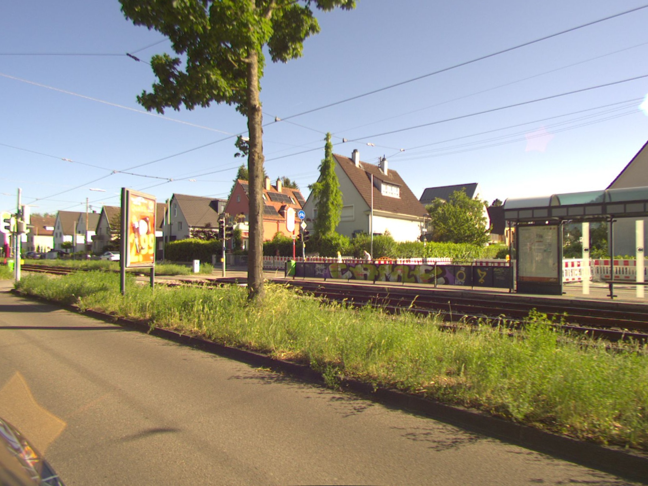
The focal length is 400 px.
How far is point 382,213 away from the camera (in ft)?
125

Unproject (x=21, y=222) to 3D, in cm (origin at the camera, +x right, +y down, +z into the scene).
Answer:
(-1275, -84, 1753)

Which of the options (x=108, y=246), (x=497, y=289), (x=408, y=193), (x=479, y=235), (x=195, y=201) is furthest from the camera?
(x=108, y=246)

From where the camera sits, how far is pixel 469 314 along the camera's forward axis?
33.3 feet

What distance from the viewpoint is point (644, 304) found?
1043 centimetres

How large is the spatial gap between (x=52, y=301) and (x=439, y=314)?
434 inches

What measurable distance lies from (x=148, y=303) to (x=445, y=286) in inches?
400

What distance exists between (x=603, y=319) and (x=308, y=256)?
25.2 meters

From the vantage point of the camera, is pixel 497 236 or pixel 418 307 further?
pixel 497 236

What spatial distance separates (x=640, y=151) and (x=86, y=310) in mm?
28804

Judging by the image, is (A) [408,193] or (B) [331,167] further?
(A) [408,193]

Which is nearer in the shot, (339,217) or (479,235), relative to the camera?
(339,217)

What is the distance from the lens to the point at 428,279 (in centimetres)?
1518

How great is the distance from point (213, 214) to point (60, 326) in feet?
191

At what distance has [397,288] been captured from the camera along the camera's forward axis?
1609cm

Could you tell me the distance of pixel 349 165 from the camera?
41981mm

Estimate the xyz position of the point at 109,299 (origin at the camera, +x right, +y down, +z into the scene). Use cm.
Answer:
(-526, 136, 1013)

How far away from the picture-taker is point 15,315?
10689mm

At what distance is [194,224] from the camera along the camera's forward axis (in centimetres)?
6097

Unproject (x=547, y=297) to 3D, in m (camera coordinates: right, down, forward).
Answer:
(6.95, 1.64, 12.32)

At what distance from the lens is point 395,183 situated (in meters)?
46.7

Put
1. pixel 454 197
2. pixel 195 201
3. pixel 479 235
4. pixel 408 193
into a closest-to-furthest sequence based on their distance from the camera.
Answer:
1. pixel 479 235
2. pixel 408 193
3. pixel 454 197
4. pixel 195 201

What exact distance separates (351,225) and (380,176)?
30.2ft
